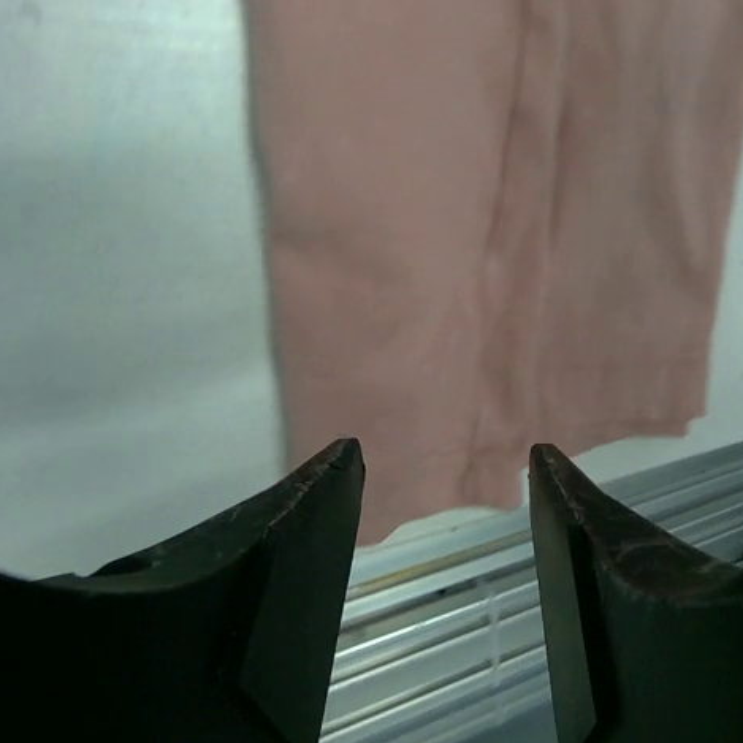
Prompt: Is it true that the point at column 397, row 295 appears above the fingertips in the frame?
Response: Yes.

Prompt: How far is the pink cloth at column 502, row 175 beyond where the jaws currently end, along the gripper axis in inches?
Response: The forward offset of the pink cloth from the gripper's fingertips along the approach axis is 4.7 inches.

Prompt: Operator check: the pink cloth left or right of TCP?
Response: For alignment with the pink cloth, the direction of travel is right.

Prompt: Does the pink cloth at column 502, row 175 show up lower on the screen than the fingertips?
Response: No.

